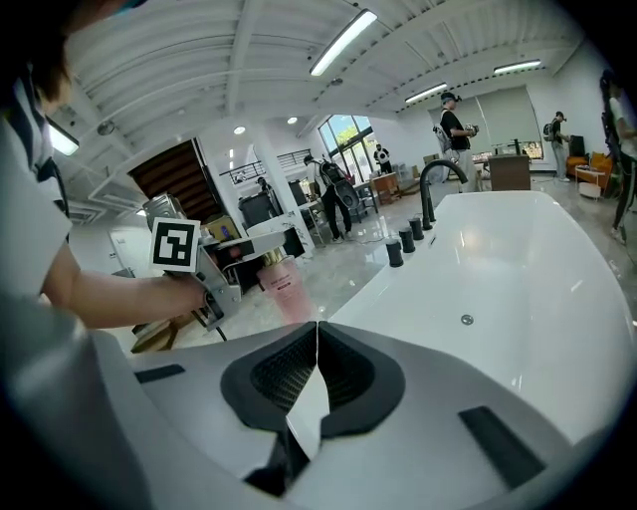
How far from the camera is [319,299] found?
1384 mm

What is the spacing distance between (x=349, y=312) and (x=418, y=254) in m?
0.322

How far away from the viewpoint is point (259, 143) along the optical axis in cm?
208.7

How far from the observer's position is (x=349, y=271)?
1635 millimetres

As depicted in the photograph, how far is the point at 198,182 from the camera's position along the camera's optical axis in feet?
8.207

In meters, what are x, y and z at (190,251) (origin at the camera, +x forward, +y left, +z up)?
(0.150, 0.157, -0.002)

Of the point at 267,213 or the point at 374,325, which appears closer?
the point at 374,325

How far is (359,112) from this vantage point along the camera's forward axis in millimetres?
3175

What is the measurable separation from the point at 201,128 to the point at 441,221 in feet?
10.364

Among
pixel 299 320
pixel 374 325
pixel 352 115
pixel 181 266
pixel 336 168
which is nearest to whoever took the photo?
pixel 181 266

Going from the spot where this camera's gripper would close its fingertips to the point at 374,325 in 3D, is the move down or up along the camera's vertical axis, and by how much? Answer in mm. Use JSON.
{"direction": "down", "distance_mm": 127}

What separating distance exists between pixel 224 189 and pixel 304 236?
59.78 inches

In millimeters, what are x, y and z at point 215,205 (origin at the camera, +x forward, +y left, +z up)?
(3162, 2543, 1070)

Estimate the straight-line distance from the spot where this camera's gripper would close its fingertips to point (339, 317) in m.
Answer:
0.295

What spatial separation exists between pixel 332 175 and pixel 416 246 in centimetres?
187.2

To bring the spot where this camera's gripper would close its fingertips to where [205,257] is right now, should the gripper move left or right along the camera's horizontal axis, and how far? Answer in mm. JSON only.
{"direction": "left", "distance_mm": 135}

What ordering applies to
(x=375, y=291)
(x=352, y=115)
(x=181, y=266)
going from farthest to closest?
1. (x=352, y=115)
2. (x=375, y=291)
3. (x=181, y=266)

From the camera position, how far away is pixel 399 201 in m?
3.641

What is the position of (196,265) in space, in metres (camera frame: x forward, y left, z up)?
(0.154, 0.151, -0.019)

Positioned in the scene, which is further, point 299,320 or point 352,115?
point 352,115

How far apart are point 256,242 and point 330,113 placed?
4126mm

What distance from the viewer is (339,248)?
231.0cm

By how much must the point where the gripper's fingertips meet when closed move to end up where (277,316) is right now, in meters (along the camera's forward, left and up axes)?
(1.241, 0.406, -0.584)

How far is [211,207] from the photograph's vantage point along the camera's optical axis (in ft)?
10.188

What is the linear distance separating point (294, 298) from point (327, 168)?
2172 mm

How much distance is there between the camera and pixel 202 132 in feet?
5.538
